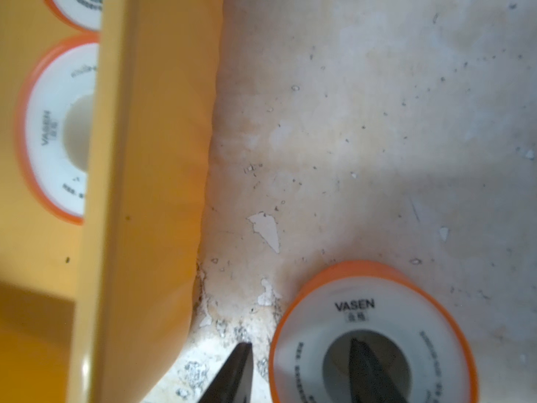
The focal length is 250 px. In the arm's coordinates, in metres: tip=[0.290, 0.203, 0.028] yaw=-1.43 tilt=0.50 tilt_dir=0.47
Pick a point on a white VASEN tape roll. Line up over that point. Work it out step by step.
White VASEN tape roll: at (53, 124)
Where the gripper would land: (291, 356)
Gap right in the picture ≈ -0.097 m
Gap up in the picture ≈ 0.085 m
Picture right, in the arm's axes = (cos(yaw), sin(yaw)) = (cos(-1.43), sin(-1.43)) = (0.140, -0.990)
Picture up, in the arm's axes = (-sin(yaw), cos(yaw)) = (0.990, 0.140)
Move = gap right × picture right + gap up × picture up = -0.097 × (0.140, -0.990) + 0.085 × (0.990, 0.140) = (0.071, 0.108) m
Target = tip + move = (0.290, 0.203) + (0.071, 0.108) = (0.361, 0.311) m
Length of the move = √(0.071² + 0.108²) = 0.129 m
Already lined up (within 0.02 m)? 0.129 ≥ 0.02, so no
